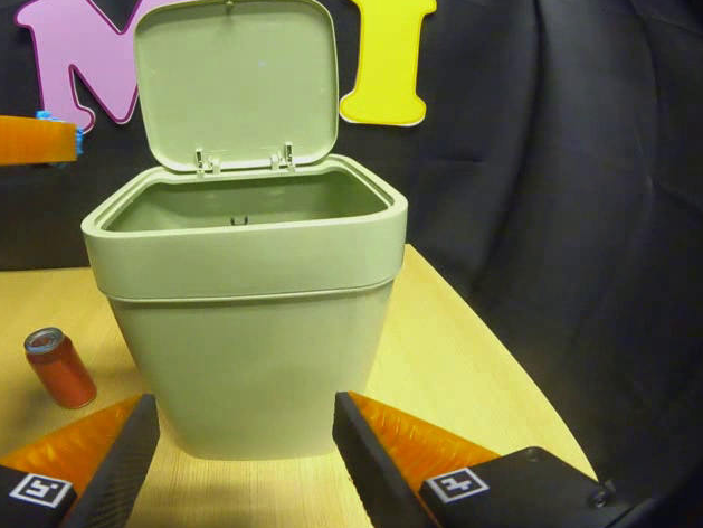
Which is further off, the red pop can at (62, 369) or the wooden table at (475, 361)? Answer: The wooden table, I'd say.
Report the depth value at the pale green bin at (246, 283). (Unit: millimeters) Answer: Depth: 177 millimeters.
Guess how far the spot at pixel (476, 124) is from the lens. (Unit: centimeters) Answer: Close to 59.1 centimeters.
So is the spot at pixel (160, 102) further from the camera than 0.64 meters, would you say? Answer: nope
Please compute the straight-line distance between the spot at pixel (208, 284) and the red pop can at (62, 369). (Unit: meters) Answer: It's about 0.294 meters.
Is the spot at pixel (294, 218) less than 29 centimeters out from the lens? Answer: nope
